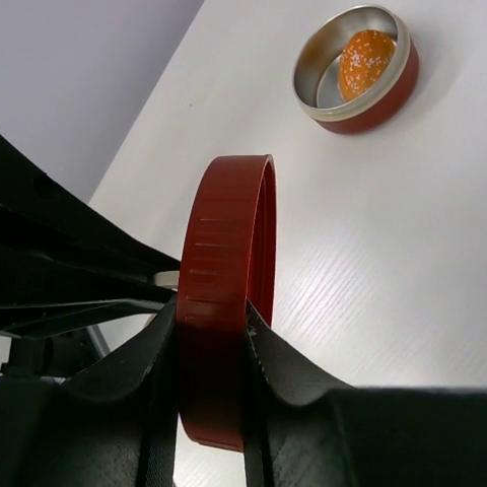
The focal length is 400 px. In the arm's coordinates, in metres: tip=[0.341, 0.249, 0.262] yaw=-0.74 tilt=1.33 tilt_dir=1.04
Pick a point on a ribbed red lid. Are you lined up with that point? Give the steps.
Ribbed red lid: pixel (220, 264)
Going straight down, the gripper lands at: (210, 300)
Error right in the image ≈ 0.028 m
Error up in the image ≈ 0.000 m
Image right, in the arm's axes = (cos(yaw), sin(yaw)) = (cos(-0.74), sin(-0.74)) = (0.738, -0.674)
Image up, in the arm's axes = (-sin(yaw), cos(yaw)) = (0.674, 0.738)
Move = error right × image right + error up × image up = 0.028 × (0.738, -0.674) + 0.000 × (0.674, 0.738) = (0.021, -0.019) m
New position = tip + move = (0.341, 0.249) + (0.021, -0.019) = (0.362, 0.230) m
Length of the move = √(0.021² + (-0.019)²) = 0.028 m
Lined up (within 0.02 m)? 0.028 ≥ 0.02, so no
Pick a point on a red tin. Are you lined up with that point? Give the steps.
Red tin: pixel (381, 110)
Going straight down, the gripper lands at: (210, 300)
Error right in the image ≈ 0.023 m
Error up in the image ≈ 0.221 m
Image right, in the arm's axes = (cos(yaw), sin(yaw)) = (cos(-0.74), sin(-0.74)) = (0.738, -0.674)
Image up, in the arm's axes = (-sin(yaw), cos(yaw)) = (0.674, 0.738)
Move = error right × image right + error up × image up = 0.023 × (0.738, -0.674) + 0.221 × (0.674, 0.738) = (0.166, 0.148) m
New position = tip + move = (0.341, 0.249) + (0.166, 0.148) = (0.507, 0.397) m
Length of the move = √(0.166² + 0.148²) = 0.222 m
Lined up (within 0.02 m)? 0.222 ≥ 0.02, so no
